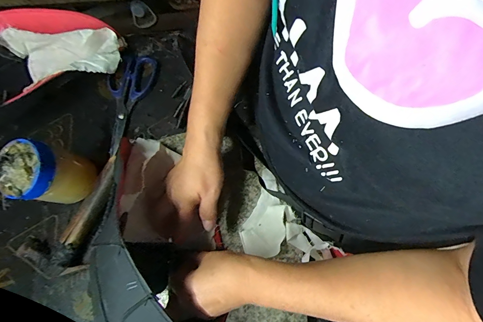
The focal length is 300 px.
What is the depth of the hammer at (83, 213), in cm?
43.8
